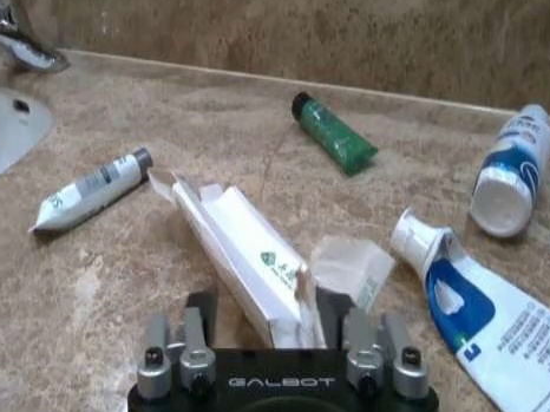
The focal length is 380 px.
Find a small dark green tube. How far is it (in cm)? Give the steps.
Position in the image: (338, 138)
Edges: (292, 105), (367, 166)
Apparent size = √((367 - 292)² + (166 - 105)²) = 97 px
Physical size ≈ 9.6 cm
Depth = focal length × physical size / apparent size = 380 × 9.6 / 97 = 37.6 cm
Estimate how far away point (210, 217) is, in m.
0.27
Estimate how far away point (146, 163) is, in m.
0.36
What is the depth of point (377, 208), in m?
0.31
